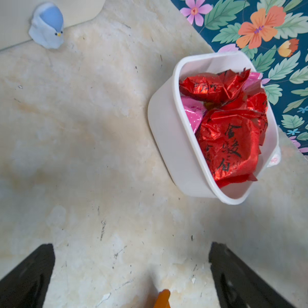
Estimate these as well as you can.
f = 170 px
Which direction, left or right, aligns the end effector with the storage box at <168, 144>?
Right
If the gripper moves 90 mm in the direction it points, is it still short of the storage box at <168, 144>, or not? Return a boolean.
True
